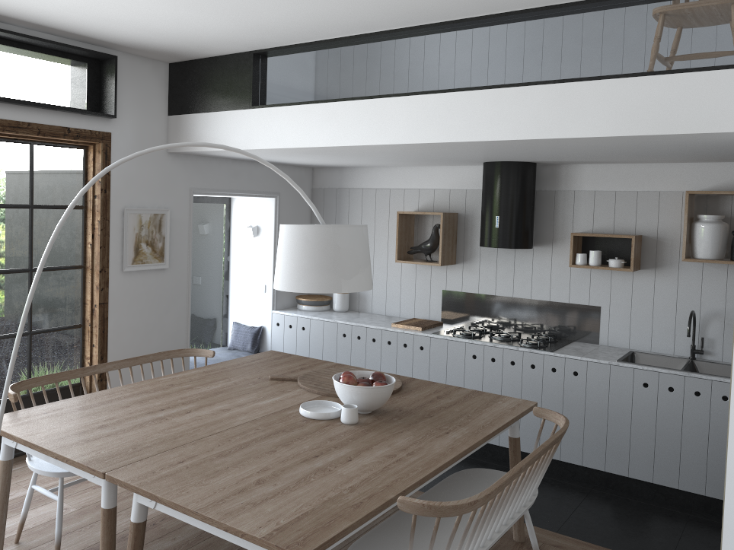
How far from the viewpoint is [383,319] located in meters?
6.15

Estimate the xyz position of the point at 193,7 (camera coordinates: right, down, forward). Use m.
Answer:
(-0.97, -1.48, 3.60)

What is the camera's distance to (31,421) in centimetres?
299

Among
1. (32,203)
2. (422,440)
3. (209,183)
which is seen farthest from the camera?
(209,183)

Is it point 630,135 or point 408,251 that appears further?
point 408,251

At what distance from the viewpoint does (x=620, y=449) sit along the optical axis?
4803mm

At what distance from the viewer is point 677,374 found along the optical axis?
4.58 metres

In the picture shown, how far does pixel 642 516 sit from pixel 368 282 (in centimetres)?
273

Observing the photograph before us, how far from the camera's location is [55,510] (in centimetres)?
377

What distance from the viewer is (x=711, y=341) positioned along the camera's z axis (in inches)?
196

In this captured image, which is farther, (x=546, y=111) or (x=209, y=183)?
(x=209, y=183)

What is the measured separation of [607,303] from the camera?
17.5ft

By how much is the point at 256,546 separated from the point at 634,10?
3001mm

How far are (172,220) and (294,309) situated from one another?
5.66ft

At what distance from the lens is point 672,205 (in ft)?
16.5

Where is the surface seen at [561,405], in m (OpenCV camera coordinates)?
(1.39, 0.93, 5.00)

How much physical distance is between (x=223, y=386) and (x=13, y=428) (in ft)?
3.66

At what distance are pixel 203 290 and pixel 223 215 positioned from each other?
0.76 metres

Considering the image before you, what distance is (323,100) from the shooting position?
14.2 feet

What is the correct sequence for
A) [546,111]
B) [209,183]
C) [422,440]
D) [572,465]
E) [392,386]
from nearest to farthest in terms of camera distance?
[422,440], [392,386], [546,111], [572,465], [209,183]

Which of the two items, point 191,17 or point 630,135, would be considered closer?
point 630,135

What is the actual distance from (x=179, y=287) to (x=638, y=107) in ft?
11.9

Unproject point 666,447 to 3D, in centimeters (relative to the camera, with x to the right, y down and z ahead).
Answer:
(197, 113, 465)
